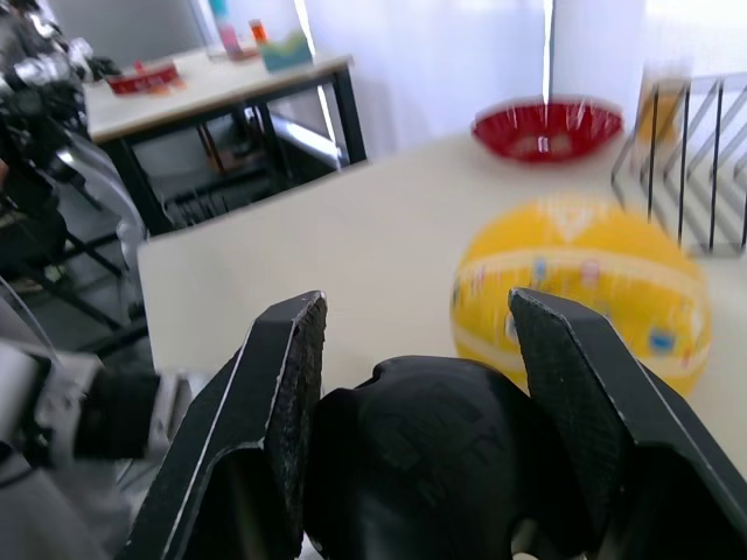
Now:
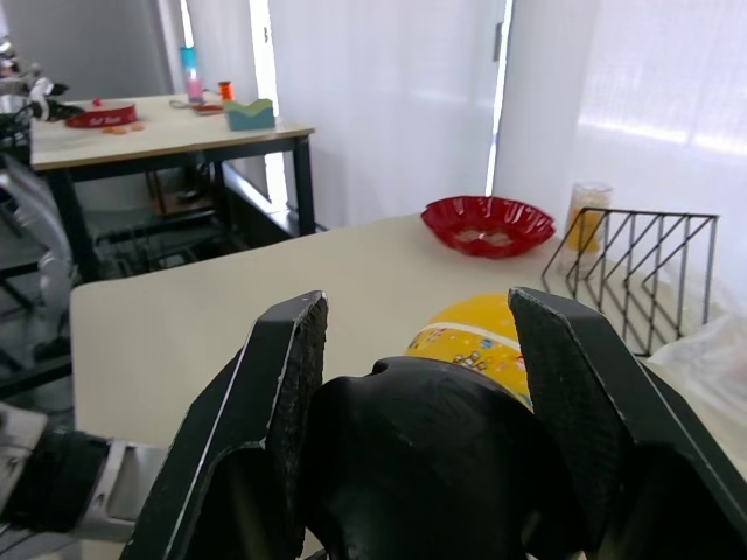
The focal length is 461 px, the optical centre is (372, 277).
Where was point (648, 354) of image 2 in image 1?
[741, 250]
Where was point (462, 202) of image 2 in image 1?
[516, 114]
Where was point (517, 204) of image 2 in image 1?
[578, 107]
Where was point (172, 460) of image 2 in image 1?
on the gripper
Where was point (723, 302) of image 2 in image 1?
out of view
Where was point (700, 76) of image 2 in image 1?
out of view
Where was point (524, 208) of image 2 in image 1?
[586, 110]
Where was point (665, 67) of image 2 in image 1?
out of view
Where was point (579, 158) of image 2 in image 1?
[651, 36]
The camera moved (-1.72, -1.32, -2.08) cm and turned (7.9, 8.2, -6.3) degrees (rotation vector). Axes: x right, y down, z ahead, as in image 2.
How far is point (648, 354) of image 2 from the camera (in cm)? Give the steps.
In image 1: (741, 250)
Lens distortion: small
Without the rotation = (741, 250) rotated by (-7.9, -8.2, 6.3) degrees = (643, 347)
Shift in y = 347 - 354 = -7 px, too small to triangulate
Depth by eye ≈ 54.8 cm
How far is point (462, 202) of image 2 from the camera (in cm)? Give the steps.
In image 1: (516, 114)
Lens distortion: small
Without the rotation = (516, 114) rotated by (-7.9, -8.2, 6.3) degrees = (455, 199)
Shift in x = 455 - 462 = -7 px, too small to triangulate
Depth by eye ≈ 97.4 cm
